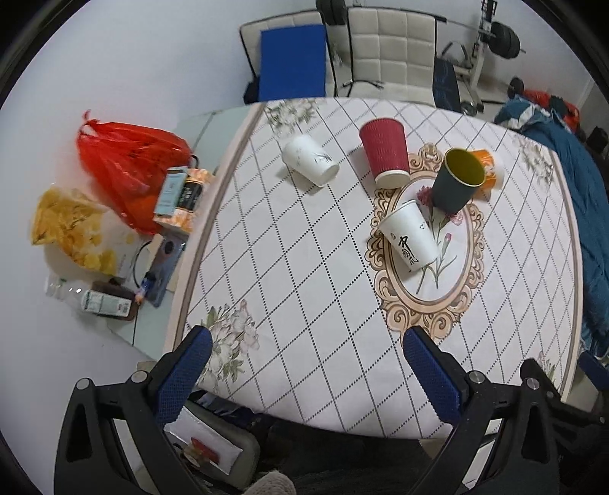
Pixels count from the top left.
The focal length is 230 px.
- How far back from the lens is the dark green cup at (457,181), in centimetres?
- 25.9cm
- In this picture, how far from the camera is the small white cup at (310,160), in centimetres?
- 36.5cm
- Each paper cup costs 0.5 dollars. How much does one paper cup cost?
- 0.5 dollars
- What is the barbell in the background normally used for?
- lifting weights
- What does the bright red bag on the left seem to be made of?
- thin plastic
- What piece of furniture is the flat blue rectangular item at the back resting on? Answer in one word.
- chair
